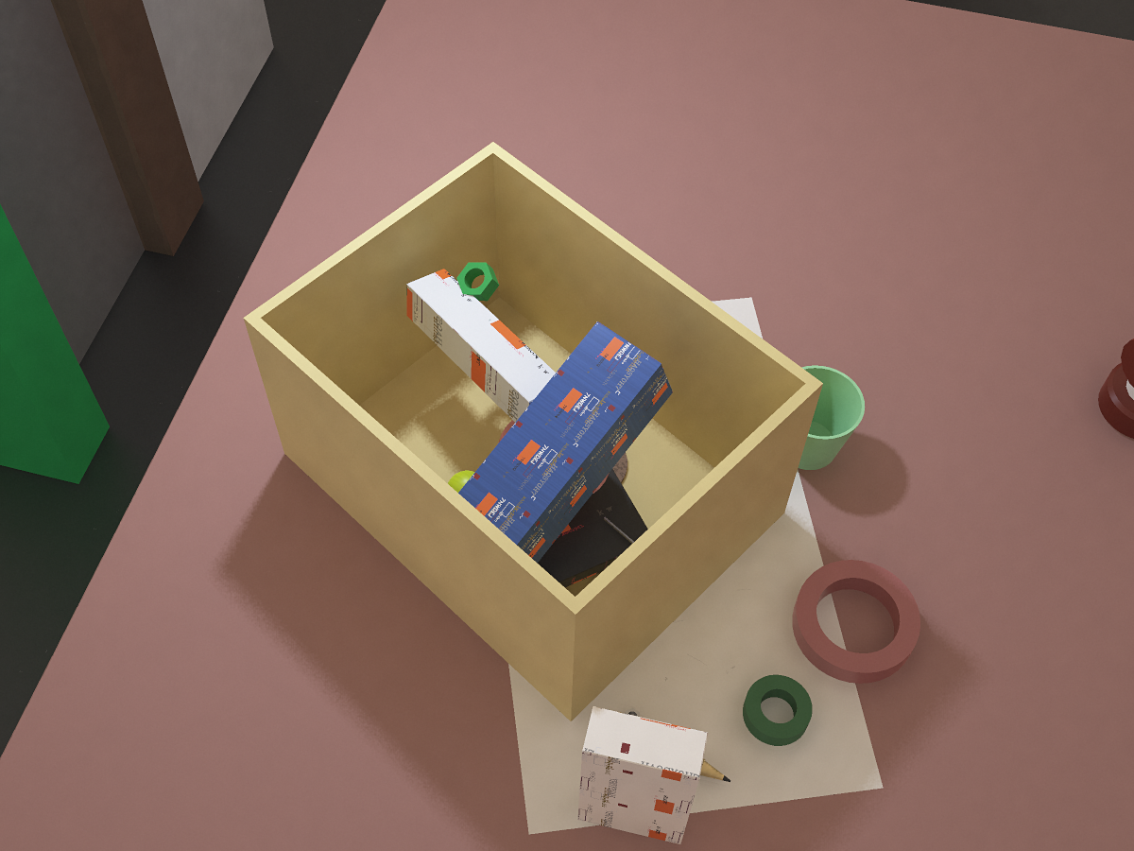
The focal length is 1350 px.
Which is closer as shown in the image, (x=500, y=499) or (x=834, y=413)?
(x=500, y=499)

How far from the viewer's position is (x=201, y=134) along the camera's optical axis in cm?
277.9

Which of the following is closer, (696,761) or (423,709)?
(696,761)

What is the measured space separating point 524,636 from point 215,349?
50.6 cm

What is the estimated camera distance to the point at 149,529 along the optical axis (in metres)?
1.298

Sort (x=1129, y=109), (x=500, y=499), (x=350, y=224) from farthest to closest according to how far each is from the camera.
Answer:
(x=1129, y=109)
(x=350, y=224)
(x=500, y=499)

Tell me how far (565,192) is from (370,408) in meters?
0.363

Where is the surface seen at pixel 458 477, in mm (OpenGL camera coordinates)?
(-104, -49, -1287)

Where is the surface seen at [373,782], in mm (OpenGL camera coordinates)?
(-167, -309, -1164)

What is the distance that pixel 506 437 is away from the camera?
1.139 m

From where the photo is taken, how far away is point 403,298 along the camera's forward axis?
131.6 centimetres

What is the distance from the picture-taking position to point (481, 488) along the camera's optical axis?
1128 millimetres

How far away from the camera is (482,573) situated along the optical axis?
3.666ft

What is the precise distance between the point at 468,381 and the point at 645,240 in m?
0.275

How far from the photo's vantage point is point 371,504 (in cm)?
123.1

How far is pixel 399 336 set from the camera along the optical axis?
135.2cm

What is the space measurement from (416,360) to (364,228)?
199 millimetres

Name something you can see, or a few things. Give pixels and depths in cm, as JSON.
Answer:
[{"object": "box", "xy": [568, 440], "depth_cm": 112.6}]
